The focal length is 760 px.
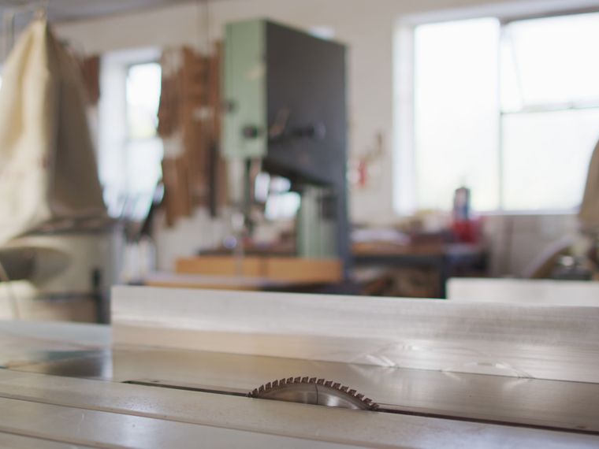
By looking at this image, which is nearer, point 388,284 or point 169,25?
point 388,284

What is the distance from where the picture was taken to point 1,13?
6829 millimetres

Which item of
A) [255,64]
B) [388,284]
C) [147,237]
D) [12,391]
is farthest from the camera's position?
[147,237]

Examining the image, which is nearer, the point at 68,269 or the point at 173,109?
the point at 68,269

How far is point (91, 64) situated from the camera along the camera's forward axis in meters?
7.04

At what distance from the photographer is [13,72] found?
2209mm

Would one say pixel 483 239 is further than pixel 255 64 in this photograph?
Yes

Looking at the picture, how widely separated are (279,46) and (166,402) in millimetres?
2137

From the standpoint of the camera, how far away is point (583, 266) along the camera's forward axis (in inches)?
114

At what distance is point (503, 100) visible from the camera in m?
5.70

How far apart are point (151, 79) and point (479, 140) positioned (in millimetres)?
3187

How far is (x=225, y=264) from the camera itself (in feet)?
10.4

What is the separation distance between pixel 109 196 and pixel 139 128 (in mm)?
716

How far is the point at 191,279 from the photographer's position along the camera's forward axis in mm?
2795

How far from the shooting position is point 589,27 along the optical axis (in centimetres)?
549

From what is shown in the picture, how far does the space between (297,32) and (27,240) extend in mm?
1278

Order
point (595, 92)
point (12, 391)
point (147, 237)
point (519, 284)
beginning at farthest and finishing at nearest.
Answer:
1. point (147, 237)
2. point (595, 92)
3. point (519, 284)
4. point (12, 391)

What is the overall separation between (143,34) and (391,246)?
12.6 feet

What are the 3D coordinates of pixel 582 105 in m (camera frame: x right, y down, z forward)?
(2.01, -0.85, 5.49)

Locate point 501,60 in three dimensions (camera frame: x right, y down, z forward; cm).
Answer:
(150, -122, 570)

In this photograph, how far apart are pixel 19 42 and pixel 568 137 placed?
14.2 ft

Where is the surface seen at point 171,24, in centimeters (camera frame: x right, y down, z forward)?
(-115, -179, 678)

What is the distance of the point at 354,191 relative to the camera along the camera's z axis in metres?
5.98
